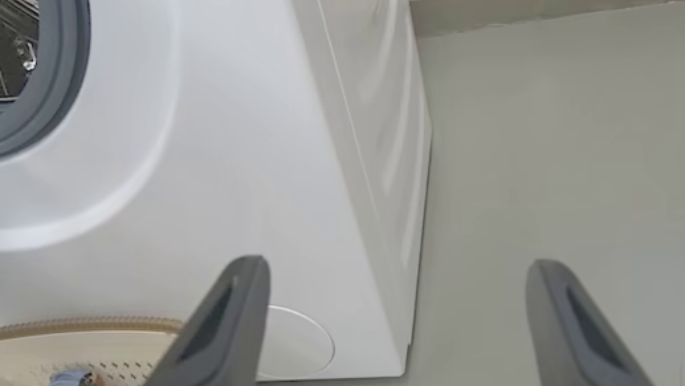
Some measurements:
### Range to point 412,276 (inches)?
25.7 in

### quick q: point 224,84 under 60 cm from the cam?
yep

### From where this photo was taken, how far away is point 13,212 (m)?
0.543 m

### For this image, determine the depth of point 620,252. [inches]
26.0 in

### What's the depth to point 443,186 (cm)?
81.9 cm

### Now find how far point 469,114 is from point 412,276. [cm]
36.2 cm

